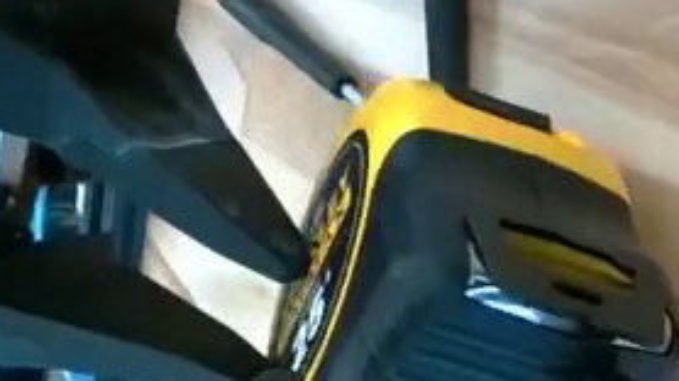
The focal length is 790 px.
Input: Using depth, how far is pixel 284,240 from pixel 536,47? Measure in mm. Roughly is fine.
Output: Roughly 77 mm
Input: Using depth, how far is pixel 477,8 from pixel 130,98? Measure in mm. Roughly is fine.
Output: Roughly 91 mm
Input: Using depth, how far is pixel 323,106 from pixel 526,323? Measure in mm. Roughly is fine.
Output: Roughly 181 mm
